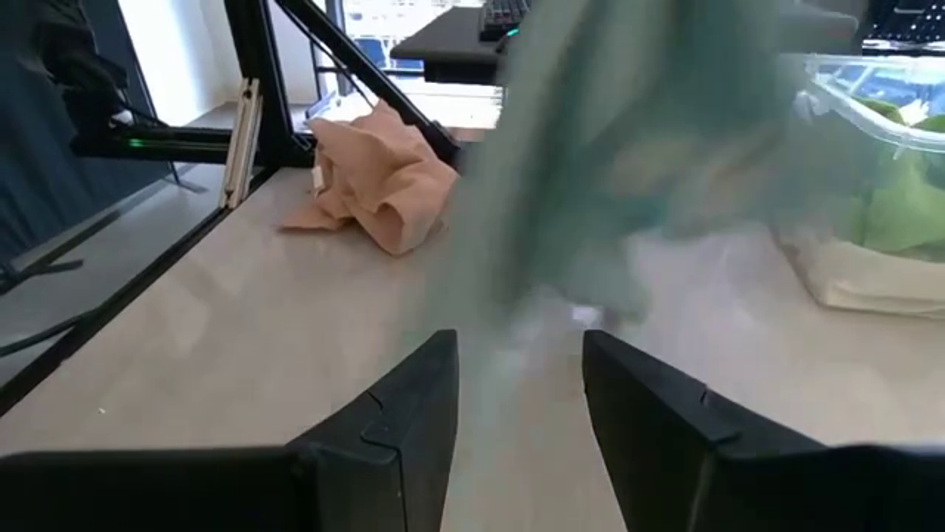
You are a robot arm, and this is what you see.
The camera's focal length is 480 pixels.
Prompt: Estimate the straight-line distance from the gripper tips to the peach towel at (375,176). (in mm)
Response: 375

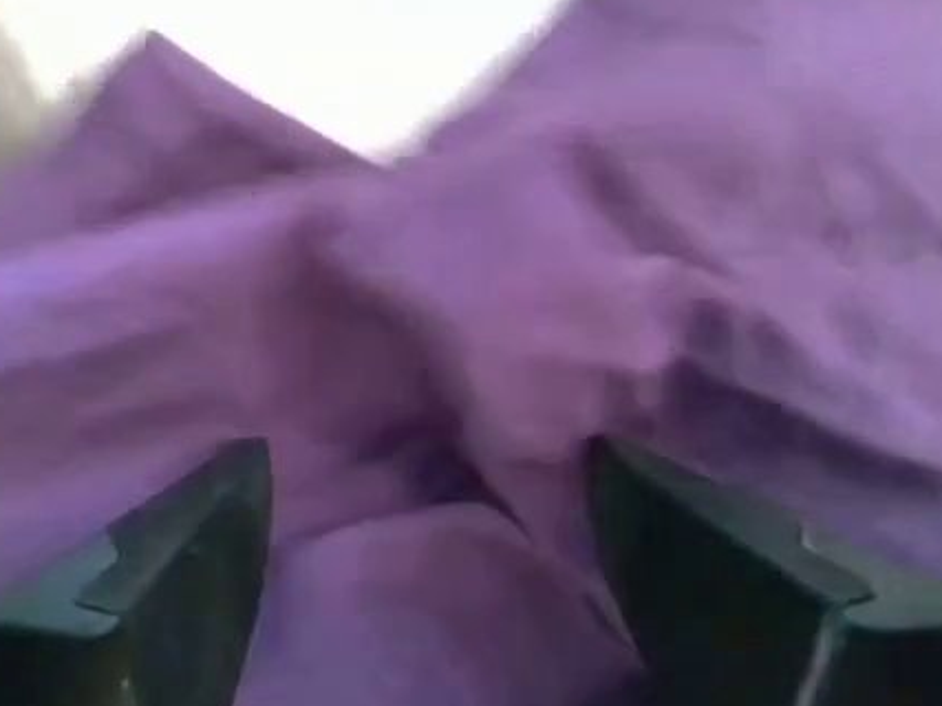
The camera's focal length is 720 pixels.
Prompt: Estimate the straight-line distance from the gripper tips to the purple towel at (534,318). (in mm)
Response: 27

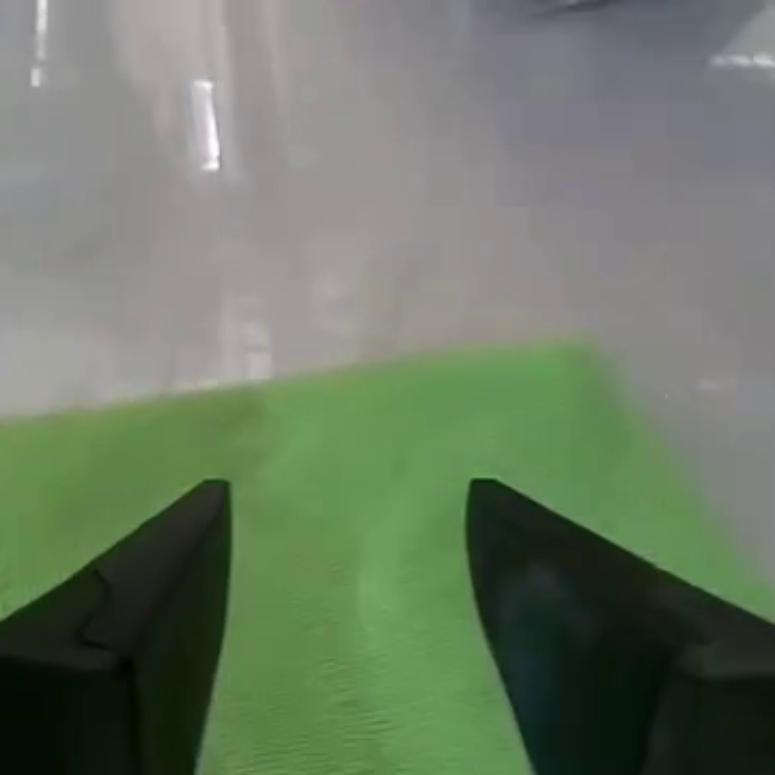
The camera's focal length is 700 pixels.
Prompt: Estimate the straight-line distance from the gripper tips to the green towel at (354,433). (in mm)
Response: 114

